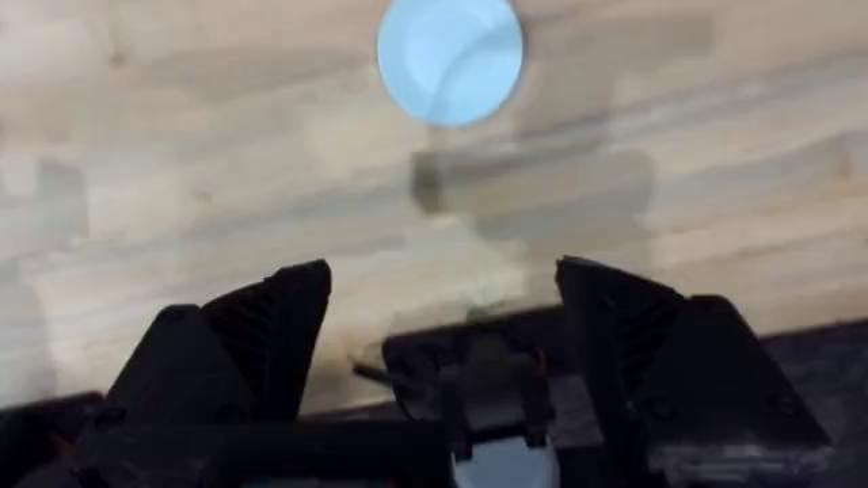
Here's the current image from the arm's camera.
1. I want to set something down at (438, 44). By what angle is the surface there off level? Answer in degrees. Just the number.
2
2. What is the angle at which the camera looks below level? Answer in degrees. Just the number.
73
